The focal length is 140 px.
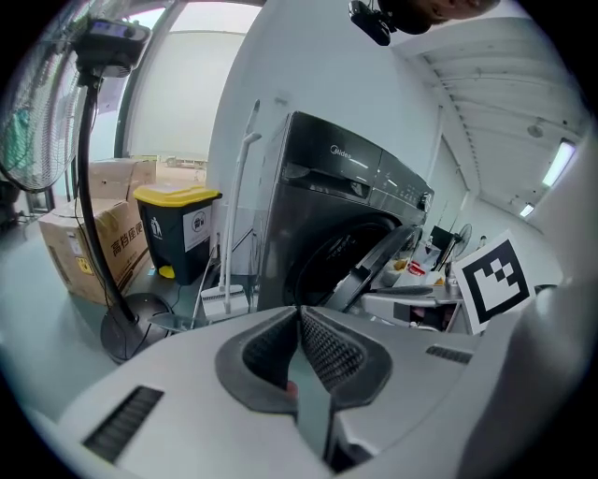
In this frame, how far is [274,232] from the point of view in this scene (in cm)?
29.3

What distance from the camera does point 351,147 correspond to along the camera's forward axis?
25.2 centimetres

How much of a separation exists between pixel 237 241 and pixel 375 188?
2.710 feet

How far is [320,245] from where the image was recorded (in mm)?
335

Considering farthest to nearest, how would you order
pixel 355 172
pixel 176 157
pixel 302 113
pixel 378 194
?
pixel 176 157 > pixel 378 194 > pixel 355 172 > pixel 302 113

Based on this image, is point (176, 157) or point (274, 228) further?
point (176, 157)

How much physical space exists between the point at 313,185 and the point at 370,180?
141 millimetres

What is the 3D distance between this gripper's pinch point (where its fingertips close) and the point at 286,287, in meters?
0.290

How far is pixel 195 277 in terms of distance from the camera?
821 mm

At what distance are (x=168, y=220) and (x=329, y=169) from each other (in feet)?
2.532

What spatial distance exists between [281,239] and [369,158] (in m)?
0.266

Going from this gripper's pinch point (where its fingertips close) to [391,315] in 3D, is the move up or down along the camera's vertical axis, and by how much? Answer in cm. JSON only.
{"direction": "down", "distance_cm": 3.9}

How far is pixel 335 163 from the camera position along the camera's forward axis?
259mm

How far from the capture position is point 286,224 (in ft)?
0.955

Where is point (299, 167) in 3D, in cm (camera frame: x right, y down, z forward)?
(0.4, -12.6, 24.9)

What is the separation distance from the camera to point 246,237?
2.908 ft

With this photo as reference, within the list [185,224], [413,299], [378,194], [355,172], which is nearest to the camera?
[413,299]

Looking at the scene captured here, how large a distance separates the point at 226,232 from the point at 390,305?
1.949 ft

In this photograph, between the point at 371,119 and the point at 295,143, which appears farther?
the point at 371,119

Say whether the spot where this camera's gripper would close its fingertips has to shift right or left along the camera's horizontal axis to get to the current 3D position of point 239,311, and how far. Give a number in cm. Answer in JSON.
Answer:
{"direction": "left", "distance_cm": 32.7}

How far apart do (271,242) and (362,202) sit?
22.7 centimetres

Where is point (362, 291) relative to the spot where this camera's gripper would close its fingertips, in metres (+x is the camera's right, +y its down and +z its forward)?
(0.086, 0.028, 0.076)

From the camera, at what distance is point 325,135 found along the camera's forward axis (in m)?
0.233

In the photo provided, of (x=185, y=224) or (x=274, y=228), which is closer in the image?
(x=274, y=228)

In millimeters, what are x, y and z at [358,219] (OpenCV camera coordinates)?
(147, -39, 326)

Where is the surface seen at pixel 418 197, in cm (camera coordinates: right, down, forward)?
(39.7, -12.3, 37.4)

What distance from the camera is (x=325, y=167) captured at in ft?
0.850
